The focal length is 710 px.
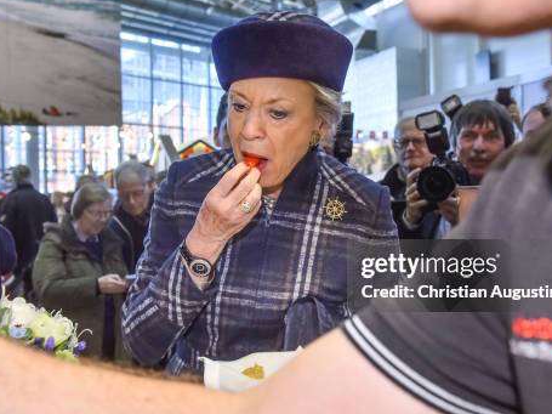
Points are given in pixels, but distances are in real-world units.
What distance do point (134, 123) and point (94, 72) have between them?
14174 millimetres

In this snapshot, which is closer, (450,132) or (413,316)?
(413,316)

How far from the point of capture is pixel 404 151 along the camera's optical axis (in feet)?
9.58

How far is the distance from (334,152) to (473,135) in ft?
1.62

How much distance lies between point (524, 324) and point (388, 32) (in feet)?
44.7

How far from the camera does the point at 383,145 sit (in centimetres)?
876

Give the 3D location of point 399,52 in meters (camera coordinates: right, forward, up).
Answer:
(2.19, 12.37, 2.72)

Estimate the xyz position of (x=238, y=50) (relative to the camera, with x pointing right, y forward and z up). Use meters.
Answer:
(-0.08, 1.48, 0.33)

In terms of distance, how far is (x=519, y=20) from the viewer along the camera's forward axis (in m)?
0.46

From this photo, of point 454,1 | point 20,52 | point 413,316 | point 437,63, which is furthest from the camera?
point 437,63

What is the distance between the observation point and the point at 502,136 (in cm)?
245

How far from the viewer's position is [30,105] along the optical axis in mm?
3236

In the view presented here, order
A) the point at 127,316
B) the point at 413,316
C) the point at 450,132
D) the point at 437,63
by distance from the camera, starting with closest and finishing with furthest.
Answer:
the point at 413,316
the point at 127,316
the point at 450,132
the point at 437,63

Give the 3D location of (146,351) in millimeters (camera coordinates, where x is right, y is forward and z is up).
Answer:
(-261, 1430, -291)

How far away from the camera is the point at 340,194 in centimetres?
154

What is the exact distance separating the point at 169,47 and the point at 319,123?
16.6 metres

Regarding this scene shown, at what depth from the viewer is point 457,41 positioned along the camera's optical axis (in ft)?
40.2

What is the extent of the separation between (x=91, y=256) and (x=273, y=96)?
245 centimetres

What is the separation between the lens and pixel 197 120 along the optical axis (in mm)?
18351

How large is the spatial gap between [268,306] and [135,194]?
271cm

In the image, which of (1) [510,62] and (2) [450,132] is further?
(1) [510,62]

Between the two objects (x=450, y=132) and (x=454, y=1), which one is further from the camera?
(x=450, y=132)

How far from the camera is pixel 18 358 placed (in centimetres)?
70
